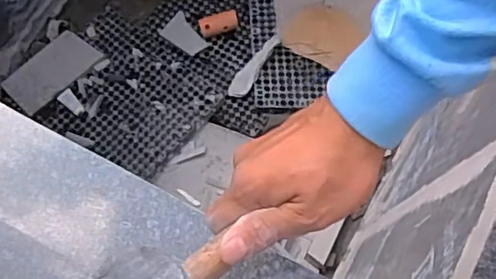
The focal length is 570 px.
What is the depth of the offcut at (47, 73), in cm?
167.4
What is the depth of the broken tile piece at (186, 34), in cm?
172.1
